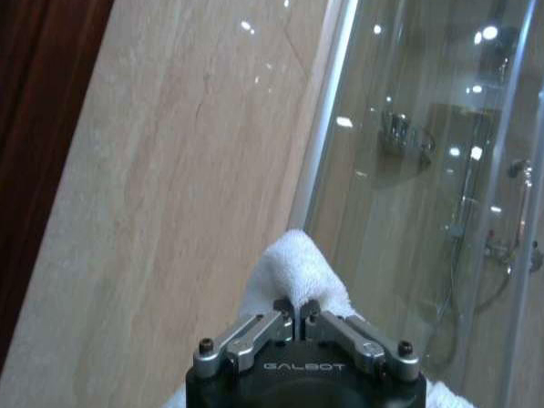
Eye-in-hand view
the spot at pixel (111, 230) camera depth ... 335 mm
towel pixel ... (294, 270)
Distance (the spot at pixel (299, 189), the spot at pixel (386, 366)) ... 581 mm
